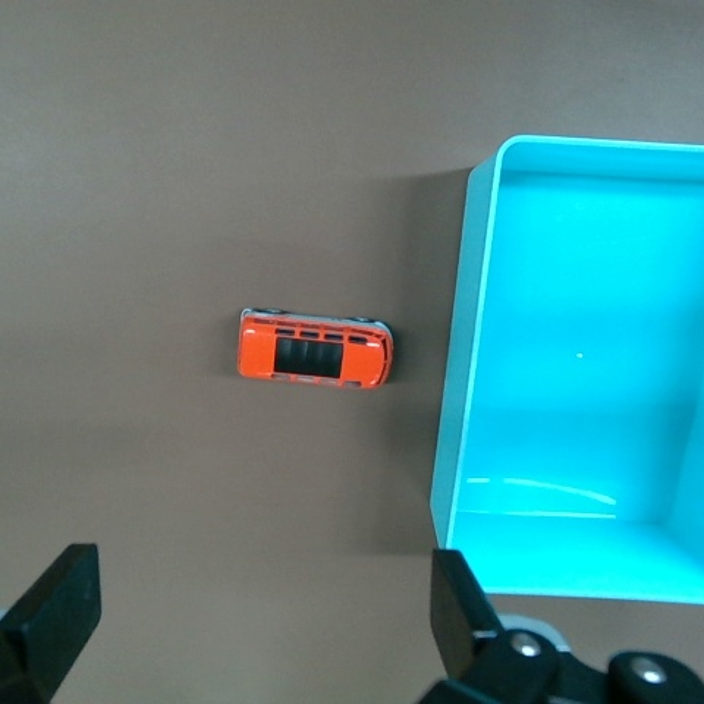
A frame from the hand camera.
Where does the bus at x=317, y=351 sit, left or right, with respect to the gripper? Right.
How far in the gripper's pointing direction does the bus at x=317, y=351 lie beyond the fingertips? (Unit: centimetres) About 26.7 cm.
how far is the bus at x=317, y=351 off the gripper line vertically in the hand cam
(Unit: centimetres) Up 3.1 cm.
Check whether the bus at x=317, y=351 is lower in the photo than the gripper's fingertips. No.
